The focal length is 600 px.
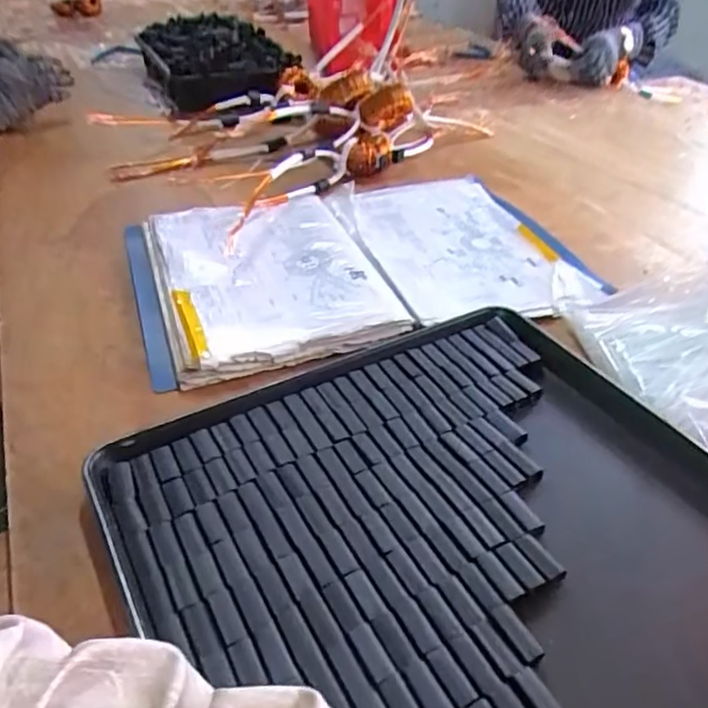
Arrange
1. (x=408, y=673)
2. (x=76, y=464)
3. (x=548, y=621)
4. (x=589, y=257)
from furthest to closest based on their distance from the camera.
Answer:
(x=589, y=257)
(x=76, y=464)
(x=548, y=621)
(x=408, y=673)

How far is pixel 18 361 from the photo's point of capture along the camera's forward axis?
1.760ft

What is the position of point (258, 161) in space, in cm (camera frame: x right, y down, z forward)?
(-14.8, -29.8, 93.1)

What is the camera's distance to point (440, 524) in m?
0.393

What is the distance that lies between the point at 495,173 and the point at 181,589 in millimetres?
774

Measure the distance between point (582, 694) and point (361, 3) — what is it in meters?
1.092

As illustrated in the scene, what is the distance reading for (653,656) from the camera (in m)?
0.347

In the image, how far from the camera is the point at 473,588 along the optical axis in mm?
358

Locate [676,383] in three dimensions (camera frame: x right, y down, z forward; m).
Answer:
(0.261, 0.024, 0.486)

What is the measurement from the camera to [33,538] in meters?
0.396

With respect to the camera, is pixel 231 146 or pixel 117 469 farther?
pixel 231 146

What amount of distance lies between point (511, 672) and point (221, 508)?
7.92 inches

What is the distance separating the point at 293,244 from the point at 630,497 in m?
0.429

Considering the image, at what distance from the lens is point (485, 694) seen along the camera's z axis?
1.026 ft

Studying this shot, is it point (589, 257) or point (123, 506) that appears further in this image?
point (589, 257)

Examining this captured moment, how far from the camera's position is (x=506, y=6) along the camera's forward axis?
50.90 inches

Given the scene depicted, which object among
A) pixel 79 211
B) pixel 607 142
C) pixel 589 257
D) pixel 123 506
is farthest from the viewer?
pixel 607 142

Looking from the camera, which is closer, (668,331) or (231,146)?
(668,331)

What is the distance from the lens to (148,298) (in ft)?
2.002

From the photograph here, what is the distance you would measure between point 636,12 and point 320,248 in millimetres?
1109

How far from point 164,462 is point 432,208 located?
49.3 centimetres

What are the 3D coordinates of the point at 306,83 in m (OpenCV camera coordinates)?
(-0.081, -0.467, 1.037)

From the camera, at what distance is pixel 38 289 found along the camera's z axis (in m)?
0.627
